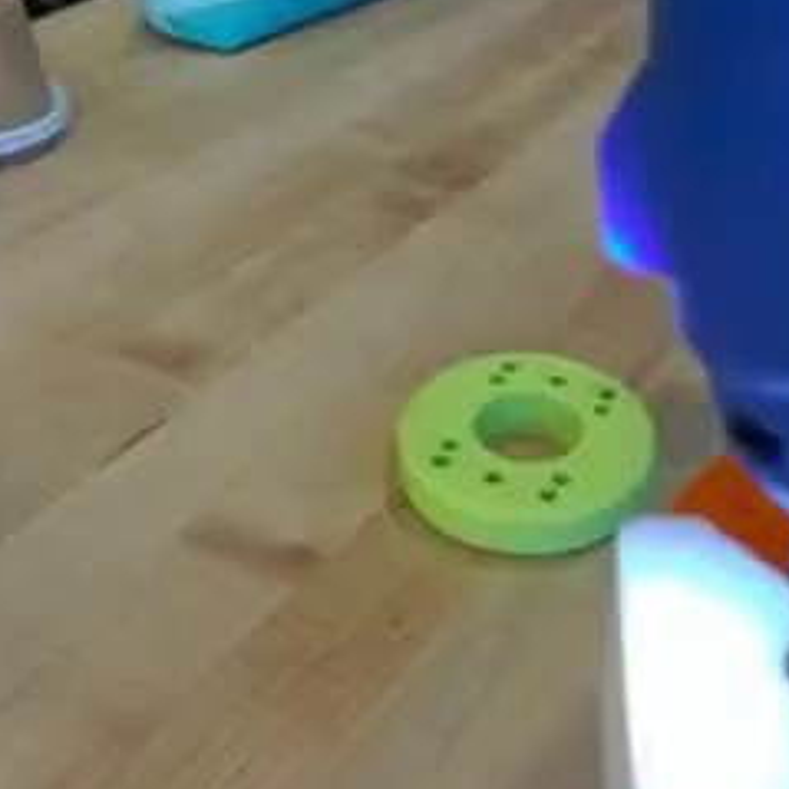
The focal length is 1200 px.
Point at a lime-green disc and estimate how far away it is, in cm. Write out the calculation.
Position in the image: (526, 430)
Edges: (397, 453), (655, 453)
Apparent size = 655 - 397 = 258 px
Real size ~ 8.7 cm
Distance = focal length * real size / apparent size = 1200 * 8.7 / 258 = 40.5 cm
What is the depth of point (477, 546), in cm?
38.8
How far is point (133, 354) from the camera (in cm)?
46.1
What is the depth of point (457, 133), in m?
0.62
